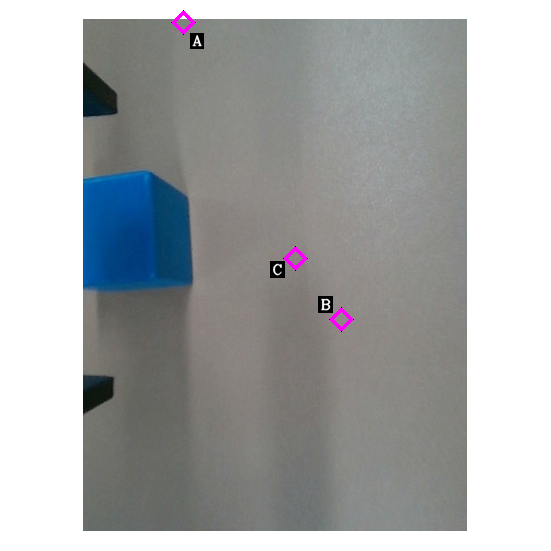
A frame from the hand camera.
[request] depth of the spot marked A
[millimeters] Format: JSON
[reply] {"estimate_mm": 253}
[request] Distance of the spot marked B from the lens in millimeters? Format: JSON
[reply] {"estimate_mm": 228}
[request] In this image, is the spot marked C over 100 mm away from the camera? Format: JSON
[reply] {"estimate": true}
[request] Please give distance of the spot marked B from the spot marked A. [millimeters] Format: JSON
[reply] {"estimate_mm": 192}
